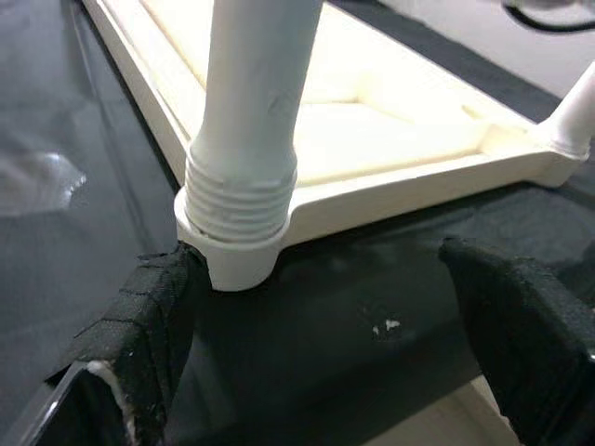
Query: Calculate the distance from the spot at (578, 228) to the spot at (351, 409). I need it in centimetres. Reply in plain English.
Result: The straight-line distance between the spot at (578, 228) and the spot at (351, 409) is 25.0 centimeters.
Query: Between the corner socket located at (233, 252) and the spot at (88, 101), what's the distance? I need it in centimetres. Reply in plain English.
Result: The Euclidean distance from the corner socket located at (233, 252) to the spot at (88, 101) measures 19.6 centimeters.
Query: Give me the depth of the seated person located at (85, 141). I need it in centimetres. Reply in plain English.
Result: I can't spot any seated person.
